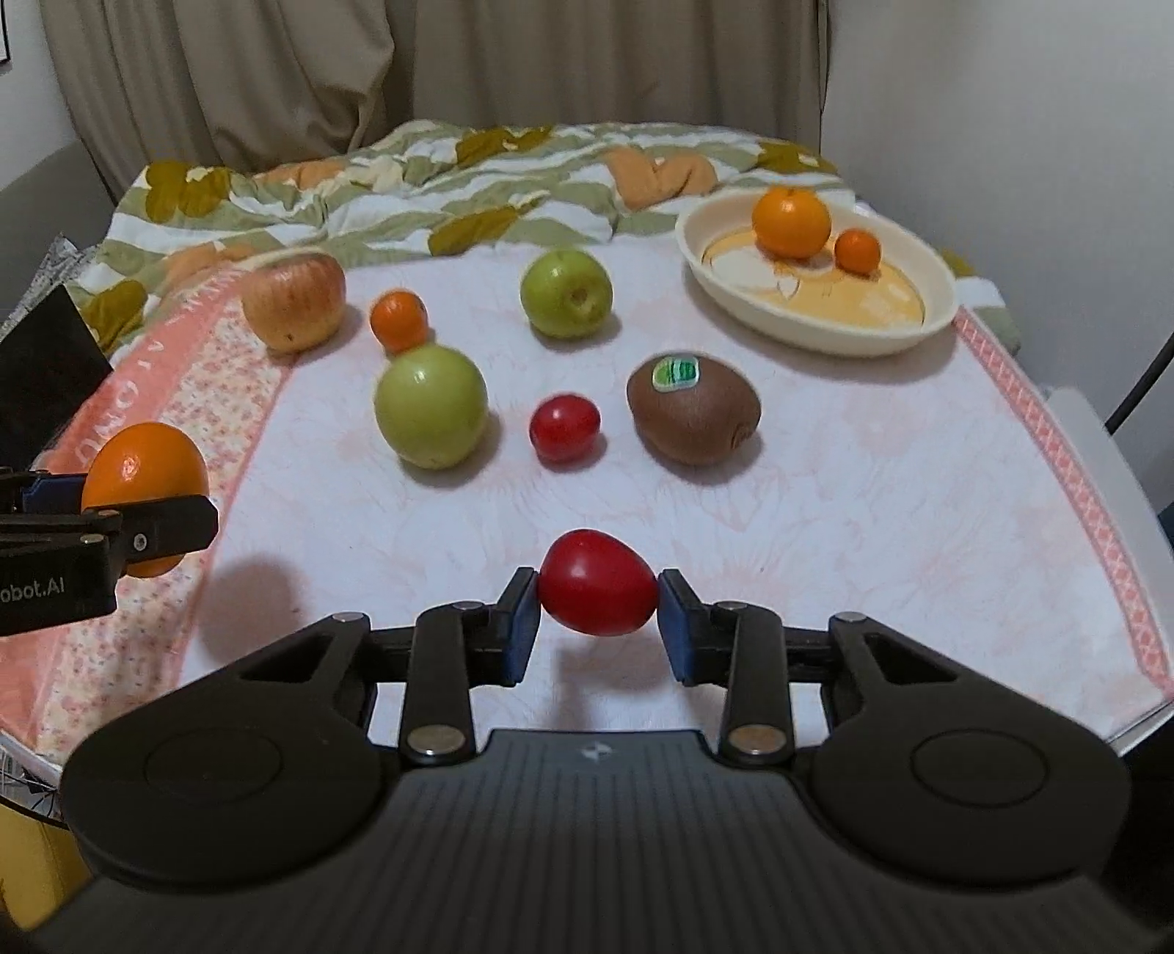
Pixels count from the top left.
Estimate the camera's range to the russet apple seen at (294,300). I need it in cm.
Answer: 28.9 centimetres
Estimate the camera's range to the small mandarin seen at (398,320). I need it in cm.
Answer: 29.9 centimetres
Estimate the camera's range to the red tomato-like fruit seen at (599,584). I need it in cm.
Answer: 13.3 centimetres
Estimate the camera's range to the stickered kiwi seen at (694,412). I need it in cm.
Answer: 22.8 centimetres
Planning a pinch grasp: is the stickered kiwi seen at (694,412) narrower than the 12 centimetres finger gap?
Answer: yep
